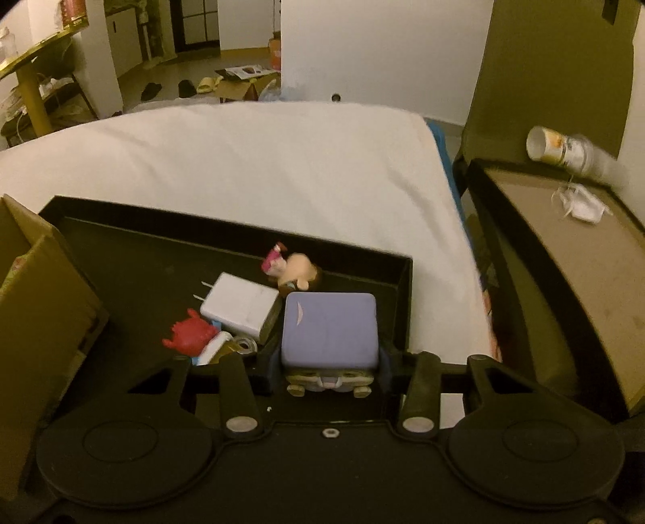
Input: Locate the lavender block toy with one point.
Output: 330,328
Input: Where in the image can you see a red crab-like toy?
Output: 189,337
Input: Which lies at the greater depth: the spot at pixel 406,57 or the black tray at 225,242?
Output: The spot at pixel 406,57
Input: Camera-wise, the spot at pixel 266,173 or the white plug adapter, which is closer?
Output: The white plug adapter
